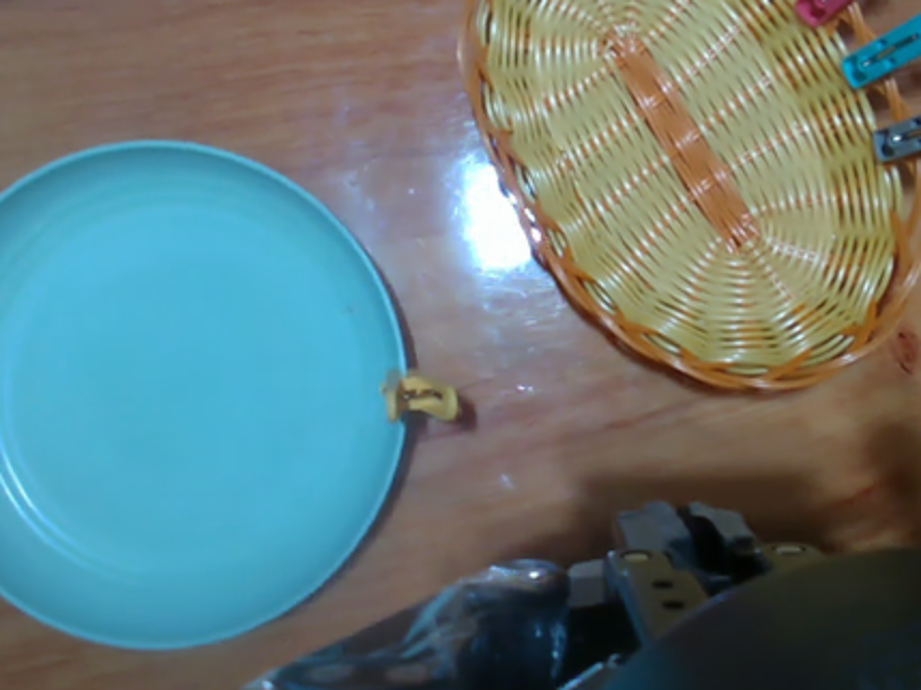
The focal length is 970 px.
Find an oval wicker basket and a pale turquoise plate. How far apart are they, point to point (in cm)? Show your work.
Oval wicker basket: at (726, 231), depth ≈ 39.4 cm
Pale turquoise plate: at (155, 345), depth ≈ 40.6 cm
Gap across the image ≈ 24.0 cm
Depth gap = 40.6 − 39.4 = 1.2 cm
Distance = √(gap across the image² + depth gap²) = √(24.0² + 1.2²) = 24.0 cm
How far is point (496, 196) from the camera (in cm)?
40.7
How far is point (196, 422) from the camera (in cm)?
40.5
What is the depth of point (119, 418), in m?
0.406
